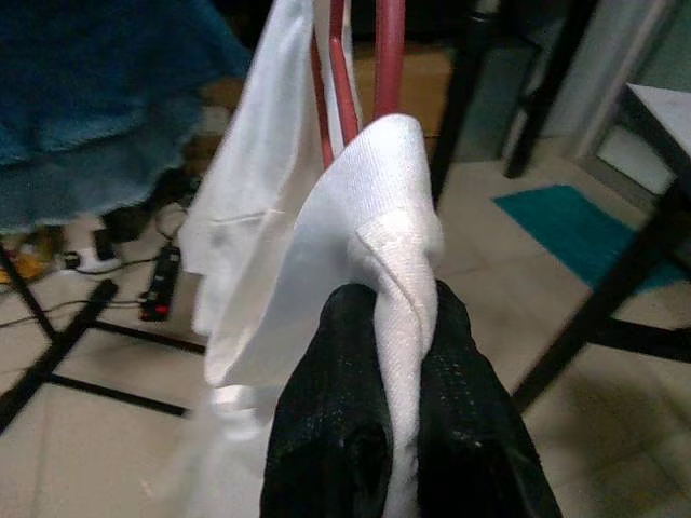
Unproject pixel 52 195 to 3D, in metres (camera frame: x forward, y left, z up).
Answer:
(0.563, 0.380, 0.075)

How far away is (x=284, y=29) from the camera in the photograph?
17.6cm

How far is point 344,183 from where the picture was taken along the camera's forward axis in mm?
81

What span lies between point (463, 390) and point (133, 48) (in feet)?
1.95

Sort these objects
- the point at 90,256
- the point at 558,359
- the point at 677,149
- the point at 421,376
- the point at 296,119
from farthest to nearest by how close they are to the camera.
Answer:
the point at 90,256 > the point at 558,359 > the point at 677,149 > the point at 296,119 > the point at 421,376

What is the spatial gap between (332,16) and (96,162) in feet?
1.70

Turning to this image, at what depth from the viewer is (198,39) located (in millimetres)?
538

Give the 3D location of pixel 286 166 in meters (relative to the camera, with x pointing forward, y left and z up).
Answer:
(0.183, 0.024, 0.037)

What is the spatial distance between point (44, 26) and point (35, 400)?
0.75 metres

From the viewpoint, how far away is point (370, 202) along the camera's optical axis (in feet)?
0.25

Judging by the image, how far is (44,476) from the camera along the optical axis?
2.592 feet

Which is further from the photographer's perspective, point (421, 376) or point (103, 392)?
point (103, 392)

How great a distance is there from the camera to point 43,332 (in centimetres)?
89.5

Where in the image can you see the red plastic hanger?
[389, 65]

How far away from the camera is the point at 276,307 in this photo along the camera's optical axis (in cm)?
11.2

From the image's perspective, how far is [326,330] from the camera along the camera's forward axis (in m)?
0.07

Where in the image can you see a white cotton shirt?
(271,259)

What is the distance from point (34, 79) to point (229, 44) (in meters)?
0.22

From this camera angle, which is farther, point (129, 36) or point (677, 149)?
point (129, 36)
